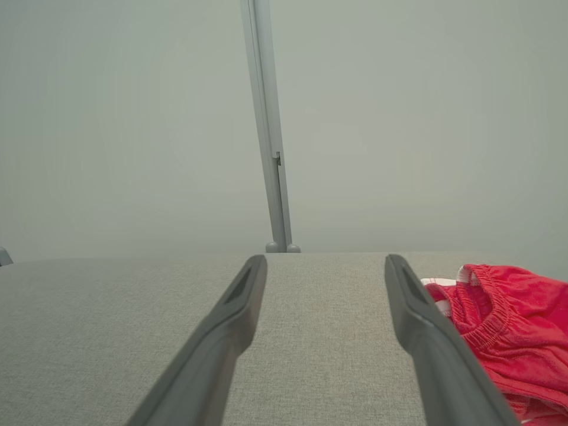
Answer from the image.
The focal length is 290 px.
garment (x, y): (540, 344)
